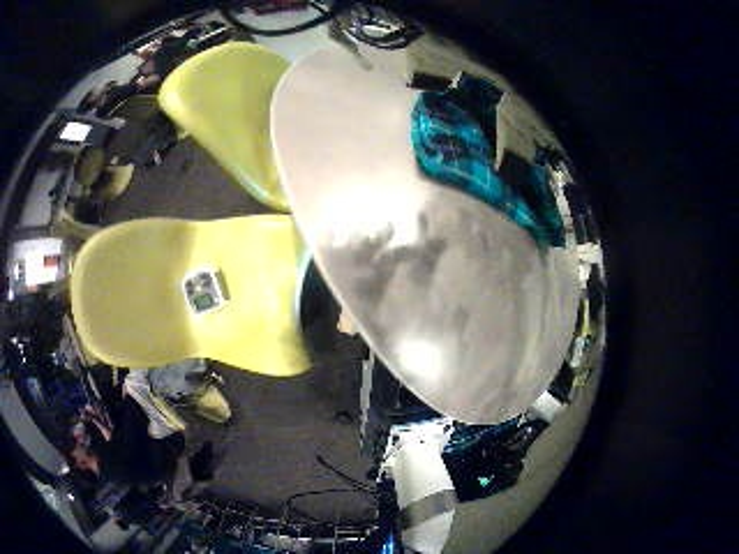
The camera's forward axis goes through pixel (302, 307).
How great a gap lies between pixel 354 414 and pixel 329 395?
0.240 m

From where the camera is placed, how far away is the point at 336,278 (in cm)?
16.1

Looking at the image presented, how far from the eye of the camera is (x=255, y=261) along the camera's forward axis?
0.508m

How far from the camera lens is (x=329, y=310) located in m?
0.974

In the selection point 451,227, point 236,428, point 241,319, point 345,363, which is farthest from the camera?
point 236,428

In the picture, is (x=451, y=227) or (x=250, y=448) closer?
(x=451, y=227)

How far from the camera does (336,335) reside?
39.00 inches

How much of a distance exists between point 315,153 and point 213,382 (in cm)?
143.0

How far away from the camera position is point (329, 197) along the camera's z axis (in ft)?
0.489

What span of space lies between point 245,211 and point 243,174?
776 millimetres

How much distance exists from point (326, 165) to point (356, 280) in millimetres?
123

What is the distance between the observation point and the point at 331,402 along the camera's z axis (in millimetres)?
1063

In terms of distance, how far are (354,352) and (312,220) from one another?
3.127ft

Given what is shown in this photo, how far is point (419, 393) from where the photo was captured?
16.2 centimetres

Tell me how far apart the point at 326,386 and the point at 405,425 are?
883 millimetres

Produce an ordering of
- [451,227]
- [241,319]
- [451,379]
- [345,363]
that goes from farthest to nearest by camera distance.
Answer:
1. [345,363]
2. [241,319]
3. [451,379]
4. [451,227]

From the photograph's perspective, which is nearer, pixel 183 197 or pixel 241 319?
pixel 241 319

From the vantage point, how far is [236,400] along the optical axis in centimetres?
118.4

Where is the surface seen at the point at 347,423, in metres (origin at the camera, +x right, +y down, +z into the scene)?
(0.333, 0.827, 1.059)

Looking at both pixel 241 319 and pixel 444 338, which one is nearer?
pixel 444 338

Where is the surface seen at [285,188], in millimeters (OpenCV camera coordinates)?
(-16, -122, 155)

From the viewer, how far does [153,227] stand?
1.220ft

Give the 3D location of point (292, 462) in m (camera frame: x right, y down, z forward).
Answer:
(-0.075, 1.401, 1.215)
